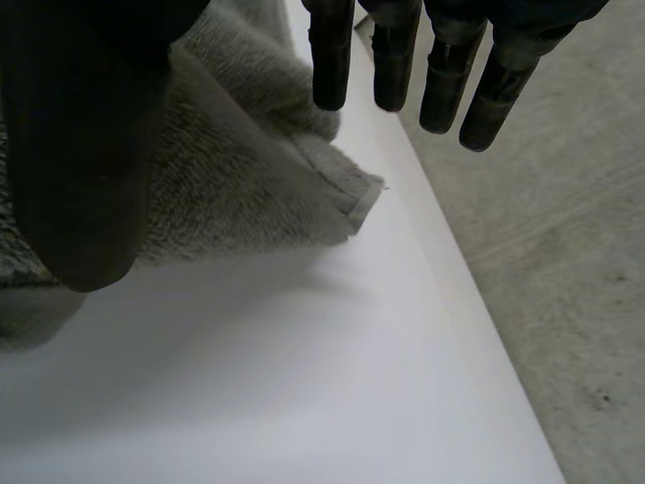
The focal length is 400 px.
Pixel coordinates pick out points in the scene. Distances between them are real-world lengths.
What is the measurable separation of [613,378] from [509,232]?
207mm

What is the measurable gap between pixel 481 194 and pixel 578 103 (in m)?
0.17

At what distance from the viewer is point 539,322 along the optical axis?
0.49m

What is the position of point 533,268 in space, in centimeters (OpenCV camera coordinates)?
(27.9, 3.9, 51.3)

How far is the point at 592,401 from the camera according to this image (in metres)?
0.44

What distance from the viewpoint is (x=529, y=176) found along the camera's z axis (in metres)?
0.54

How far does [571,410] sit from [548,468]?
72mm

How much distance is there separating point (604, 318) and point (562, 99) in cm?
29.7

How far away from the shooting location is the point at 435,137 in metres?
0.66

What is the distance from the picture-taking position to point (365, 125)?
540mm

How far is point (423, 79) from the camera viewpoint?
0.70 meters

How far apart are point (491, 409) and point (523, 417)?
3.47 inches

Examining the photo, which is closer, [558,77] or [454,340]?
[454,340]

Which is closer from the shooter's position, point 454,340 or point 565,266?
point 454,340

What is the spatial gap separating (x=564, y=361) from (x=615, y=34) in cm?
42.9

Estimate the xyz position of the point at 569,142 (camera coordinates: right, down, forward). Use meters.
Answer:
(0.333, -0.127, 0.522)

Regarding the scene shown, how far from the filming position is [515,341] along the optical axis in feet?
1.66

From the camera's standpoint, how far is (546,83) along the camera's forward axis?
561 mm

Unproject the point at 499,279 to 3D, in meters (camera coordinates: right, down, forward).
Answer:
(0.244, 0.056, 0.536)

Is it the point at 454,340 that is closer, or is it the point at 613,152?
the point at 454,340

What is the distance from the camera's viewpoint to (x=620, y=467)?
412mm
